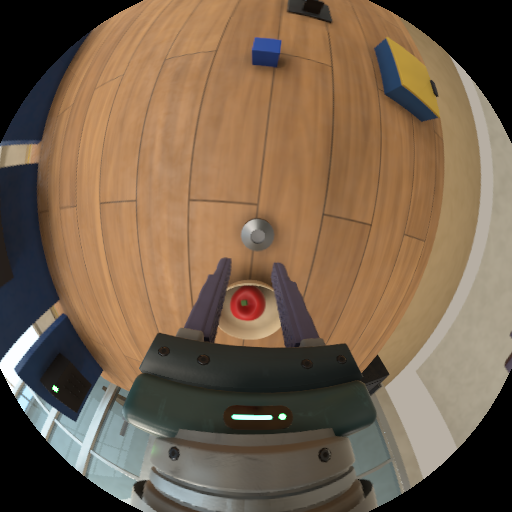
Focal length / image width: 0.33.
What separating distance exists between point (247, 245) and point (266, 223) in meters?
0.053

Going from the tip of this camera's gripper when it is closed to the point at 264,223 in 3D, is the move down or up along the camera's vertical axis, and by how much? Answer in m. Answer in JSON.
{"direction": "up", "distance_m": 0.069}

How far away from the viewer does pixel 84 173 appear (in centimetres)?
23.9

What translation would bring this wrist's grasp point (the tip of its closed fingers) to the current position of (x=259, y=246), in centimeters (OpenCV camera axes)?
(1.1, -2.9, 13.6)

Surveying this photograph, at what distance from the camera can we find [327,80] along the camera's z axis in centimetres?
19.3

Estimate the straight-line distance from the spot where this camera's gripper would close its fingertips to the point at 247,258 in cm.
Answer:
16.9

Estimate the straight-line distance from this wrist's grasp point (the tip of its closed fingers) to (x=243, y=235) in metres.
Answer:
0.140

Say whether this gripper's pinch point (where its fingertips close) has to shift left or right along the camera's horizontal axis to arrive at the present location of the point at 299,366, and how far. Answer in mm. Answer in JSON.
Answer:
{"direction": "right", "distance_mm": 20}

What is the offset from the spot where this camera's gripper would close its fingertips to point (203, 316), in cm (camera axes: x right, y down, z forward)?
(-2.4, 2.0, -8.5)

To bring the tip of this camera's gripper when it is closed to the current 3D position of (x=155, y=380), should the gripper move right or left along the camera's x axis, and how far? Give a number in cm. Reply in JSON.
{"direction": "left", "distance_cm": 2.7}

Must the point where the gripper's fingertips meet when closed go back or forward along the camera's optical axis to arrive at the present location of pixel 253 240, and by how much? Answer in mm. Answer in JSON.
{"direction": "forward", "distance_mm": 136}

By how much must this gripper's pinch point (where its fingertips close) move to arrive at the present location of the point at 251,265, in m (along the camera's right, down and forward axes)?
(-0.005, 0.008, 0.174)

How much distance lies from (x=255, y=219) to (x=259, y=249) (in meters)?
0.056

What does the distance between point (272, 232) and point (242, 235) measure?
0.054m

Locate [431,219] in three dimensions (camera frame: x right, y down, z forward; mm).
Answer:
(536, -112, 304)

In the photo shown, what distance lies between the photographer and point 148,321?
40.2cm

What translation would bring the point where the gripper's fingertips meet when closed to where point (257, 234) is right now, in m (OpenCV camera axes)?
(0.007, -0.050, 0.132)

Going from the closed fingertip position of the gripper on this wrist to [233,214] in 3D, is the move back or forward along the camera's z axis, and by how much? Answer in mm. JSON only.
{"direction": "forward", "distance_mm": 136}

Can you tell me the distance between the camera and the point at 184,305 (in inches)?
14.86

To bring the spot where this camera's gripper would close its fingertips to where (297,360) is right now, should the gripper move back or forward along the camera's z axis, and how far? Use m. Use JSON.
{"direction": "back", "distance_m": 0.115}
